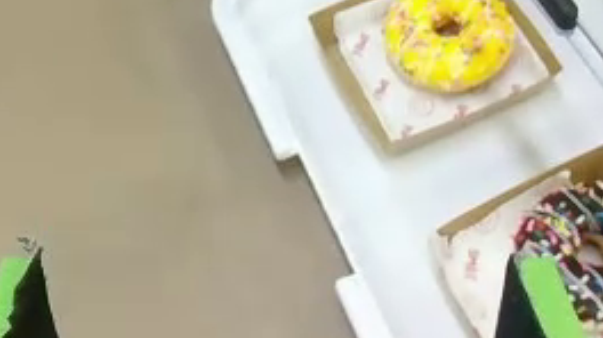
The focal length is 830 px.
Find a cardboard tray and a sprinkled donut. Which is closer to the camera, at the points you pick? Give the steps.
Cardboard tray: pixel (323, 23), depth ≈ 61.7 cm
Sprinkled donut: pixel (588, 213), depth ≈ 47.0 cm
Compare the depths: 47.0 < 61.7
Closer: sprinkled donut
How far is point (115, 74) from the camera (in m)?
0.656
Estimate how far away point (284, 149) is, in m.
0.556
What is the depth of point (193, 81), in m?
0.640
